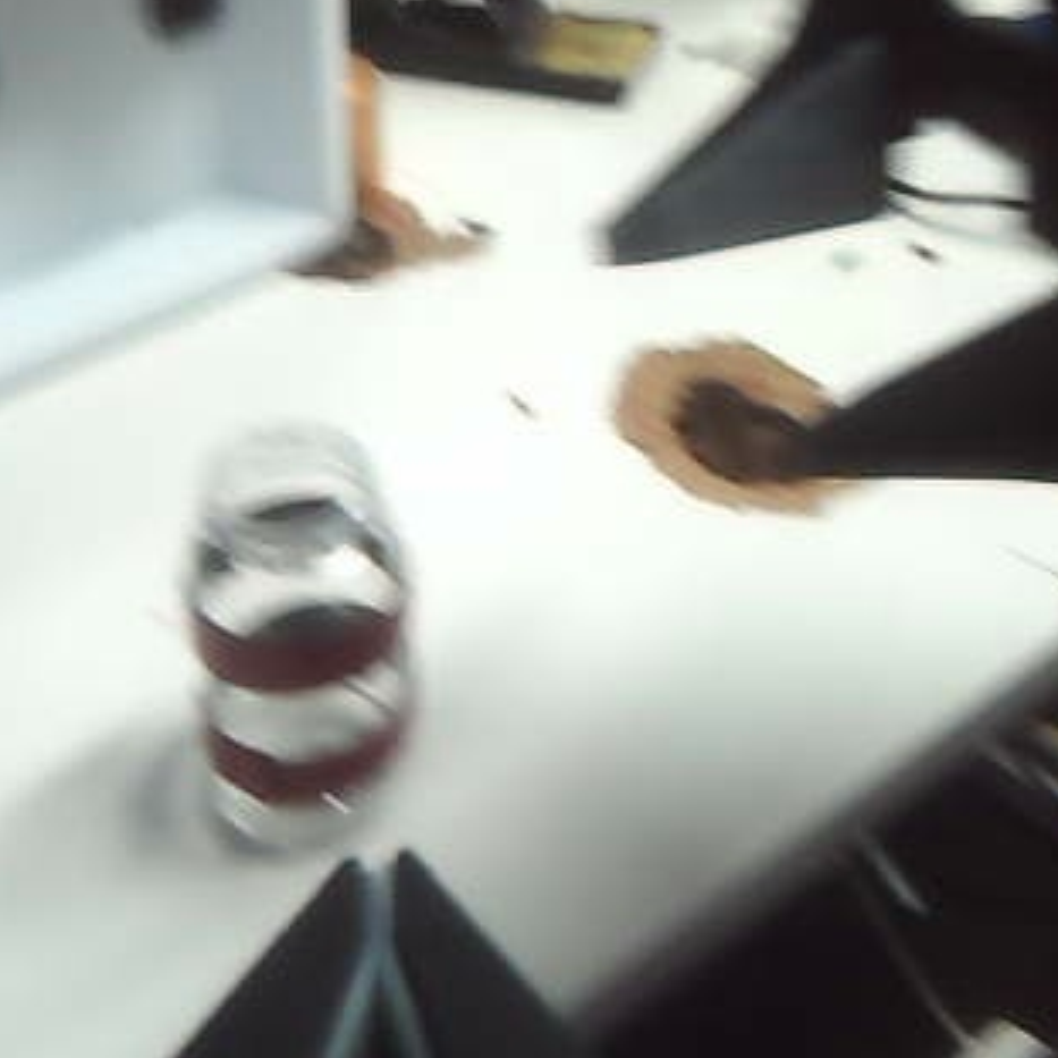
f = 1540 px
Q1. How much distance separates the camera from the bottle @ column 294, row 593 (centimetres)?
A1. 40.4

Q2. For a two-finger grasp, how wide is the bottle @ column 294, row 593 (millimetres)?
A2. 57

